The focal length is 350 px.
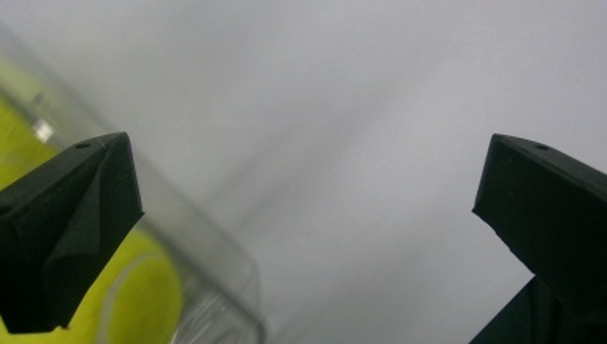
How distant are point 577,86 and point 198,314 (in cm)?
25.4

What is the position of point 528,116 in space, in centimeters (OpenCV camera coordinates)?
(13.2, -3.3, 20.4)

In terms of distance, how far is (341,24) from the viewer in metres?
0.186

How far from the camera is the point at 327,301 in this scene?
191 millimetres

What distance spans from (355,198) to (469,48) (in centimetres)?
10.8

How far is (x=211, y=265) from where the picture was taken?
180 mm

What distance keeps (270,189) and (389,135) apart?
0.072 meters

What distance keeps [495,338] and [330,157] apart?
0.476 feet

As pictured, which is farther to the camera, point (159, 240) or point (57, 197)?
point (159, 240)

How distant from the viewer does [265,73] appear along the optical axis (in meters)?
0.181

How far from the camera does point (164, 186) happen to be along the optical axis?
0.176 meters

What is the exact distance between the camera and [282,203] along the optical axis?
18.5 centimetres

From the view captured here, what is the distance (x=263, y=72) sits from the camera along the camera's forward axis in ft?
0.593

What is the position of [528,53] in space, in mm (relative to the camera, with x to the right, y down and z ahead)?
(131, -69, 202)

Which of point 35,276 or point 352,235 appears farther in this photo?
point 352,235

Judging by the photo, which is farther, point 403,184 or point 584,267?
point 403,184

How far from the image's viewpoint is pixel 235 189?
0.181m

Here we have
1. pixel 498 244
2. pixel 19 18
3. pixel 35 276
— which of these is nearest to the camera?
pixel 35 276

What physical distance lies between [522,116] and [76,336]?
270 mm

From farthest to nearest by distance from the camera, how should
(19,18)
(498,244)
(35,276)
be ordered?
1. (498,244)
2. (19,18)
3. (35,276)

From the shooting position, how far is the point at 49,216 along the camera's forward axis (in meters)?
0.058

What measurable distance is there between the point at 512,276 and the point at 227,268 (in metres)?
0.166

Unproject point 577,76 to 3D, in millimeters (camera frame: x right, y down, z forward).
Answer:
(163, -57, 207)
